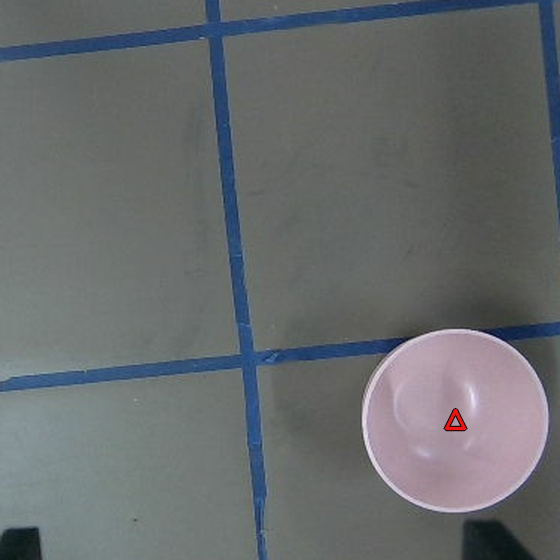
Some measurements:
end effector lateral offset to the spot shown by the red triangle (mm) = right: 170
